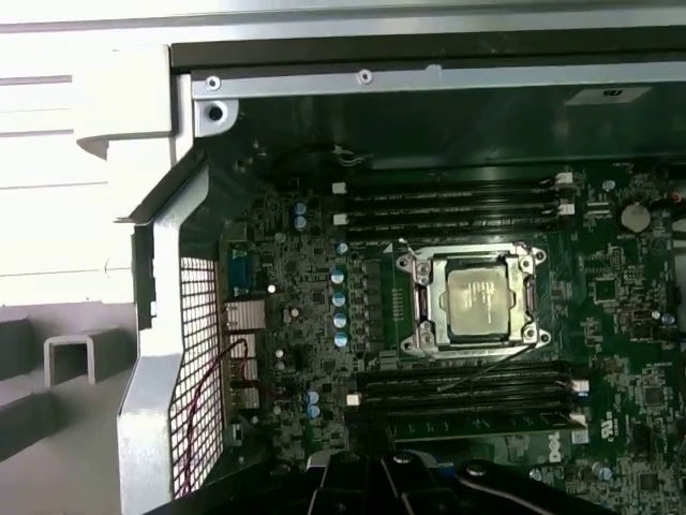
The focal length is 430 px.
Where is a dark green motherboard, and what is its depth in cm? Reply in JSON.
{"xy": [570, 402], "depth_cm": 27.4}
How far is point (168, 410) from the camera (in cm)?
13.6
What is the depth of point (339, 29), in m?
0.313
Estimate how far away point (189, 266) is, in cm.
20.5
